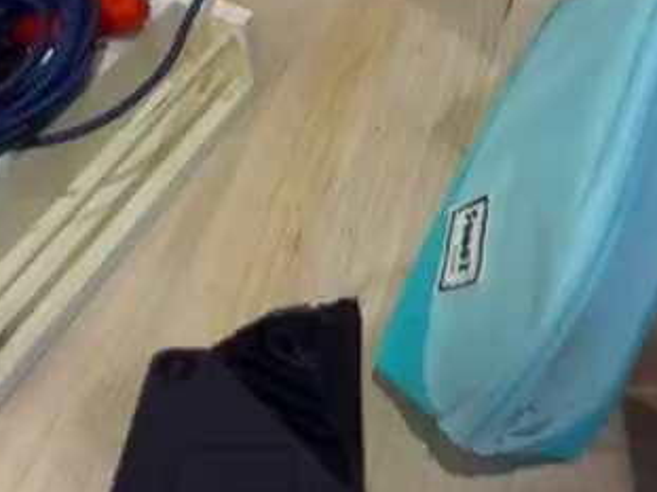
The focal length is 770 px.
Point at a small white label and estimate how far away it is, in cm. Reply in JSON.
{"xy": [467, 222], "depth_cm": 23.5}
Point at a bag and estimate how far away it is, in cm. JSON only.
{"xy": [524, 313], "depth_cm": 20.4}
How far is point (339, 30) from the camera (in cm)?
37.1
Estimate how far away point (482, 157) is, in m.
0.245
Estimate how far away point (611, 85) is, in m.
0.221
